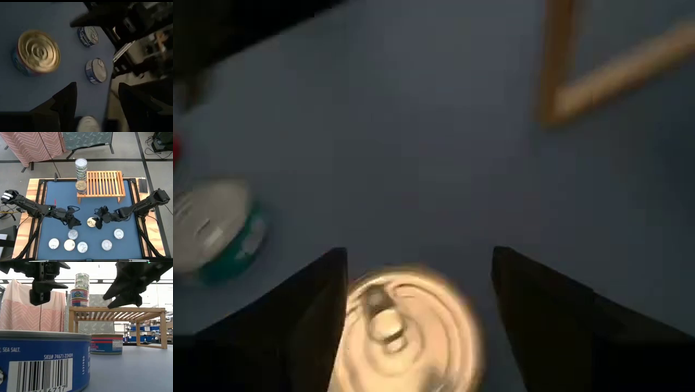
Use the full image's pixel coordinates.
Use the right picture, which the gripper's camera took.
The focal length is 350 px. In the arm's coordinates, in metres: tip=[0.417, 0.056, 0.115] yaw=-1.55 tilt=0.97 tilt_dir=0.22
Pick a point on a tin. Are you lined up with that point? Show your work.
Tin: pixel (401, 333)
Spot straight below the gripper: (453, 324)
Offset right in the image ~ -0.027 m
Offset up in the image ~ -0.004 m
Image right, in the arm's axes = (cos(yaw), sin(yaw)) = (cos(-1.55), sin(-1.55)) = (0.021, -1.000)
Image up, in the arm's axes = (-sin(yaw), cos(yaw)) = (1.000, 0.021)
Move = offset right * image right + offset up * image up = -0.027 * (0.021, -1.000) + (-0.004) * (1.000, 0.021) = (-0.005, 0.027) m
Target = tip + move = (0.417, 0.056) + (-0.005, 0.027) = (0.412, 0.083) m
Length of the move = sqrt((-0.005)**2 + 0.027**2) = 0.027 m
Lined up (within 0.02 m)? 0.027 >= 0.02, so no
